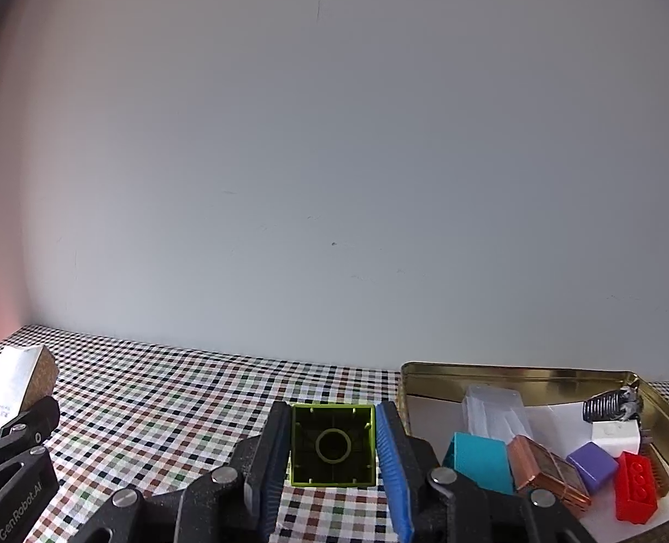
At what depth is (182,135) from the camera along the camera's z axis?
0.33m

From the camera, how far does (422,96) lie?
297 millimetres

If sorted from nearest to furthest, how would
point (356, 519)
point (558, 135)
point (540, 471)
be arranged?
point (540, 471)
point (356, 519)
point (558, 135)

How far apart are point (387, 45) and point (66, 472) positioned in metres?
0.48

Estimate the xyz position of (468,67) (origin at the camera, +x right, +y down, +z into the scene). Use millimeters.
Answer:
(136, -216, 282)

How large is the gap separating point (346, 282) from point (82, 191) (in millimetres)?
382

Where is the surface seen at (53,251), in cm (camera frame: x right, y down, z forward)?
(-43.0, -5.2, 38.7)

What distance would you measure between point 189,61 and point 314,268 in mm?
291

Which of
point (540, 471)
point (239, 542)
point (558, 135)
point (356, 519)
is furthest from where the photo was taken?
point (558, 135)

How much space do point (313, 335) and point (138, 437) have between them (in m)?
0.21

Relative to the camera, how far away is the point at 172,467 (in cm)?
19.3

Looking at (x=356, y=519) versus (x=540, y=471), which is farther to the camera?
(x=356, y=519)

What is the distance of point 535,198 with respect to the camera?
30.3cm

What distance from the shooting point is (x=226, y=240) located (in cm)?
35.3

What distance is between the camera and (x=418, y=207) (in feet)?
1.06

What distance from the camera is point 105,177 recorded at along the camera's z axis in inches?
13.96

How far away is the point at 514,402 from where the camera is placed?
25.1 cm

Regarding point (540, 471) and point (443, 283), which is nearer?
point (540, 471)

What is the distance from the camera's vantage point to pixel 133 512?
0.05m

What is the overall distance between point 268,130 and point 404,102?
0.456 ft

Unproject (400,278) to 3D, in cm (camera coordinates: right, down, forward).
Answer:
(6.8, 0.7, 34.0)

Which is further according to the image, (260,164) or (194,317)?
(194,317)

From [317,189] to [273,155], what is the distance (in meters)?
0.06
